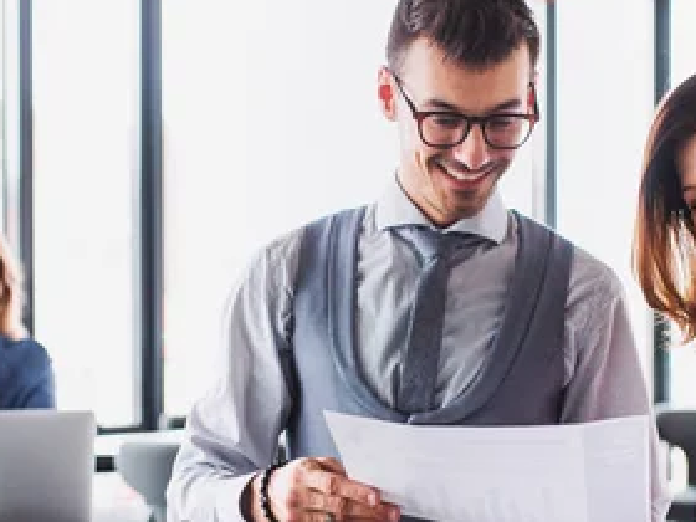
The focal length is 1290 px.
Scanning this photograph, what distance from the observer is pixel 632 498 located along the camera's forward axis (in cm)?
116

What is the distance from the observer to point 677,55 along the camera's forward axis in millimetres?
6006

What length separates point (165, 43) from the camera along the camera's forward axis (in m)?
5.58

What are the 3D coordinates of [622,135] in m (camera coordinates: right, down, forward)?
(1.27, -0.59, 5.93)

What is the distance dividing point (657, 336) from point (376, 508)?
4.85 m

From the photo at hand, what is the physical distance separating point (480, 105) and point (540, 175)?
455 centimetres

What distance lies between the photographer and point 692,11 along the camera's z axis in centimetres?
602

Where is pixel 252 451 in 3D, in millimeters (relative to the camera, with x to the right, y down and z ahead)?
(-112, 224, 1539)

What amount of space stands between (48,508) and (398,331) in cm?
105

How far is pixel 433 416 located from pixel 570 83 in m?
4.77

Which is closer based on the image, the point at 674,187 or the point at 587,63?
the point at 674,187

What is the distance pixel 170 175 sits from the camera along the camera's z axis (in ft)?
18.3

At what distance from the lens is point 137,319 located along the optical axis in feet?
18.2

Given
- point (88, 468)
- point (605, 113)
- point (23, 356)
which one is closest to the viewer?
point (88, 468)

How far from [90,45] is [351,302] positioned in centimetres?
420

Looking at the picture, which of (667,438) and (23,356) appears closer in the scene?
(23,356)

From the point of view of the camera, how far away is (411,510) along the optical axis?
1.30 m

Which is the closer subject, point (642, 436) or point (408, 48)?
point (642, 436)

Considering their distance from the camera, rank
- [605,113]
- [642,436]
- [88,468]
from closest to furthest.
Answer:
[642,436] < [88,468] < [605,113]

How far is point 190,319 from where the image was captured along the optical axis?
5614mm

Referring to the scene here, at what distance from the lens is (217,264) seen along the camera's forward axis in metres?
5.62

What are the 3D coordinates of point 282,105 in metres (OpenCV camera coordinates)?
(-0.28, -0.66, 5.62)

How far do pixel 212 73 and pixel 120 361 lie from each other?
127 centimetres
